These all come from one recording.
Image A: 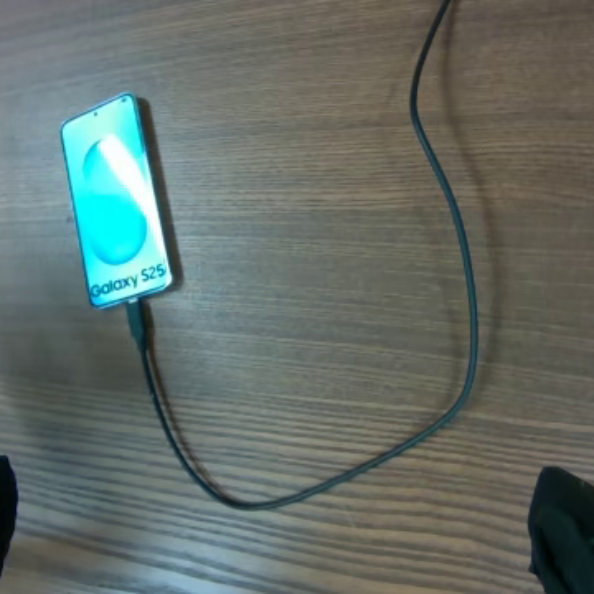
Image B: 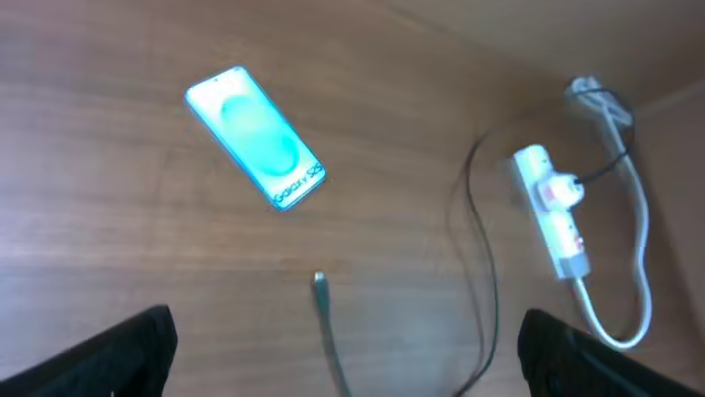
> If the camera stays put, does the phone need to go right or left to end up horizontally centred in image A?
Right
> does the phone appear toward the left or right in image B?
Left
